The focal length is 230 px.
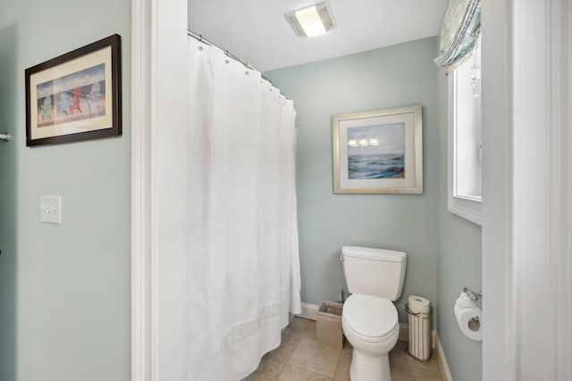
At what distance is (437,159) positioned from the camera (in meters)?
1.75

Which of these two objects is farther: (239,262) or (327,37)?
(327,37)

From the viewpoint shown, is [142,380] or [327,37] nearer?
[142,380]

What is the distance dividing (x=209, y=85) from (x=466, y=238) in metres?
1.46

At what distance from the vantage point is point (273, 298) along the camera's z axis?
62.7 inches

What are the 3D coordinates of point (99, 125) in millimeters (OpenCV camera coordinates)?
(-616, -216, 747)

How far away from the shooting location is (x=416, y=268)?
1.82 m

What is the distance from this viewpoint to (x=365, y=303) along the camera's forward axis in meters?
1.57

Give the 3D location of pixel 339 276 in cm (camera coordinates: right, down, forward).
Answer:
(48, 78, 206)

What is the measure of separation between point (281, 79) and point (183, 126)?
1809mm

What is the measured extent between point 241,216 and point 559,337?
3.97ft

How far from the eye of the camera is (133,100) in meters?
0.66

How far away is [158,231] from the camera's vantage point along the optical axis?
645mm

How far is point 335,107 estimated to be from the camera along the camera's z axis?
2.08m

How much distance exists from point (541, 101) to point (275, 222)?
1408 mm

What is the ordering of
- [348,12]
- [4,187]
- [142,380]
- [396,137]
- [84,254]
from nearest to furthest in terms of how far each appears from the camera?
[142,380] < [84,254] < [4,187] < [348,12] < [396,137]

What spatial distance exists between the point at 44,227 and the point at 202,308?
74 cm

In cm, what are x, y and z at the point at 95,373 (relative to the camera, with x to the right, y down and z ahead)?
(-65, 62, 77)

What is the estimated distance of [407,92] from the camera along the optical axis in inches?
72.8

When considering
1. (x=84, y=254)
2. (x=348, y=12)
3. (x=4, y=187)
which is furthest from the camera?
(x=348, y=12)

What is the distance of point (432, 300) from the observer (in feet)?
5.87

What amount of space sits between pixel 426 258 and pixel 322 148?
126 cm
